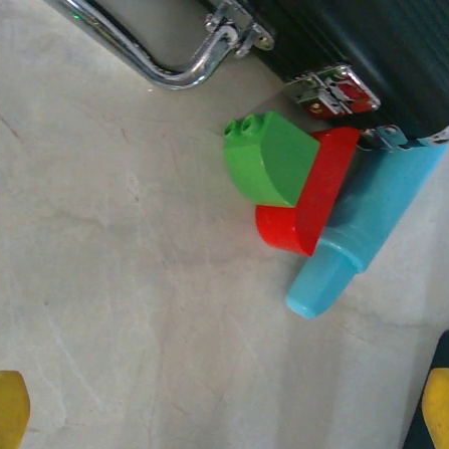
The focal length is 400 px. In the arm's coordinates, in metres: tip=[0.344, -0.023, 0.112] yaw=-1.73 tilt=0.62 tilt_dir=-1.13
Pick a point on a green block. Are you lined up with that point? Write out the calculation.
Green block: at (268, 158)
Where the gripper would land if it went straight down: (114, 301)
Error right in the picture ≈ 0.056 m
Error up in the picture ≈ 0.061 m
Picture right, in the arm's axes = (cos(yaw), sin(yaw)) = (cos(-1.73), sin(-1.73)) = (-0.159, -0.987)
Picture up, in the arm's axes = (-sin(yaw), cos(yaw)) = (0.987, -0.159)
Move = error right × picture right + error up × picture up = 0.056 × (-0.159, -0.987) + 0.061 × (0.987, -0.159) = (0.051, -0.065) m
New position = tip + move = (0.344, -0.023) + (0.051, -0.065) = (0.395, -0.088) m
Distance to move = √(0.051² + (-0.065)²) = 0.083 m
Lined up (within 0.02 m)? 0.083 ≥ 0.02, so no
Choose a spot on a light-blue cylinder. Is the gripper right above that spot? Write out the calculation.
Light-blue cylinder: at (368, 226)
Where the gripper would land if it went straight down: (114, 301)
Error right in the picture ≈ 0.119 m
Error up in the picture ≈ 0.029 m
Picture right, in the arm's axes = (cos(yaw), sin(yaw)) = (cos(-1.73), sin(-1.73)) = (-0.159, -0.987)
Picture up, in the arm's axes = (-sin(yaw), cos(yaw)) = (0.987, -0.159)
Move = error right × picture right + error up × picture up = 0.119 × (-0.159, -0.987) + 0.029 × (0.987, -0.159) = (0.010, -0.122) m
New position = tip + move = (0.344, -0.023) + (0.010, -0.122) = (0.354, -0.145) m
Distance to move = √(0.010² + (-0.122)²) = 0.122 m
Lined up (within 0.02 m)? 0.122 ≥ 0.02, so no
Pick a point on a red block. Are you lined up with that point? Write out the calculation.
Red block: at (312, 202)
Where the gripper would land if it went straight down: (114, 301)
Error right in the picture ≈ 0.080 m
Error up in the picture ≈ 0.041 m
Picture right, in the arm's axes = (cos(yaw), sin(yaw)) = (cos(-1.73), sin(-1.73)) = (-0.159, -0.987)
Picture up, in the arm's axes = (-sin(yaw), cos(yaw)) = (0.987, -0.159)
Move = error right × picture right + error up × picture up = 0.080 × (-0.159, -0.987) + 0.041 × (0.987, -0.159) = (0.028, -0.085) m
New position = tip + move = (0.344, -0.023) + (0.028, -0.085) = (0.372, -0.108) m
Distance to move = √(0.028² + (-0.085)²) = 0.089 m
Lined up (within 0.02 m)? 0.089 ≥ 0.02, so no
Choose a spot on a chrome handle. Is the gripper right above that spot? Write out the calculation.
Chrome handle: at (151, 54)
Where the gripper would land if it went straight down: (114, 301)
Error right in the picture ≈ 0.017 m
Error up in the picture ≈ 0.103 m
Picture right, in the arm's axes = (cos(yaw), sin(yaw)) = (cos(-1.73), sin(-1.73)) = (-0.159, -0.987)
Picture up, in the arm's axes = (-sin(yaw), cos(yaw)) = (0.987, -0.159)
Move = error right × picture right + error up × picture up = 0.017 × (-0.159, -0.987) + 0.103 × (0.987, -0.159) = (0.099, -0.033) m
New position = tip + move = (0.344, -0.023) + (0.099, -0.033) = (0.443, -0.056) m
Distance to move = √(0.099² + (-0.033)²) = 0.104 m
Lined up (within 0.02 m)? 0.104 ≥ 0.02, so no
